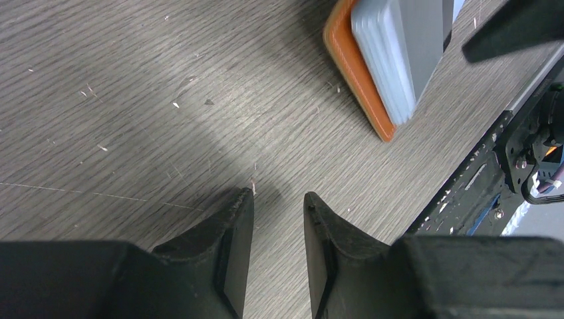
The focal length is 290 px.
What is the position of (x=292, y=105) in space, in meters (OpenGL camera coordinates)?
(0.006, 0.031, -0.159)

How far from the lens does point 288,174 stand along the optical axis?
0.535 ft

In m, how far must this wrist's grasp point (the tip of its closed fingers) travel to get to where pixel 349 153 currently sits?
0.062

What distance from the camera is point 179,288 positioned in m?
0.051

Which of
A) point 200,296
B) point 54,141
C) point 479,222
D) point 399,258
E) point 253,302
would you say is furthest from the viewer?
point 479,222

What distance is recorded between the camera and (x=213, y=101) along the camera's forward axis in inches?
5.38

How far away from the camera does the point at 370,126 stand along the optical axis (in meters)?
0.187

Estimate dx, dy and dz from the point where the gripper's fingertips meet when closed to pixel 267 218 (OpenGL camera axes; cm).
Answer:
(-0.6, -1.4, -1.1)

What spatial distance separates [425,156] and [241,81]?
16.0 centimetres

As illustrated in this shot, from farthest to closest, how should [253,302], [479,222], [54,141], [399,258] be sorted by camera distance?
[479,222], [253,302], [54,141], [399,258]

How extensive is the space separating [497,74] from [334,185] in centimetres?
21.1

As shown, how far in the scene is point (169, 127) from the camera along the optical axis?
0.421 feet

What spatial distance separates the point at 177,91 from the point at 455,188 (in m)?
0.243

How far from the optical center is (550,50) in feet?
1.032

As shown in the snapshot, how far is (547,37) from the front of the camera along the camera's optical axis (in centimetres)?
10.9

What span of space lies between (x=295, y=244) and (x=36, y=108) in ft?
0.453

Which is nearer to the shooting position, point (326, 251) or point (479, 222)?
point (326, 251)

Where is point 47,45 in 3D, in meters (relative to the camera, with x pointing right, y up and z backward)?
(-0.085, 0.042, -0.104)

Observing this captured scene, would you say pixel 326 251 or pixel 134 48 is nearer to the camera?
pixel 326 251

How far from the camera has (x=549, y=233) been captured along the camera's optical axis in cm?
37.7

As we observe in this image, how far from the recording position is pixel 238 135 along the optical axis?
0.145 m

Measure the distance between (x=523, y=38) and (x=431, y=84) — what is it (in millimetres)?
111

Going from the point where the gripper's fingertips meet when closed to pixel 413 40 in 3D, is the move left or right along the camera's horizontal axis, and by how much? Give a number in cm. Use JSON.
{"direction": "right", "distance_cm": 7.0}

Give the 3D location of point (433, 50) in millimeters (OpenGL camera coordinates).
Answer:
(92, 68, -173)

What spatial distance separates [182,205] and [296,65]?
0.094 meters

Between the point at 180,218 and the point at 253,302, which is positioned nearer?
the point at 180,218

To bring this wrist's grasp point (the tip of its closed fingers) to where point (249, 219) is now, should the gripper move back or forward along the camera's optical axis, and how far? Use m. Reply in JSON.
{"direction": "back", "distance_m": 0.023}
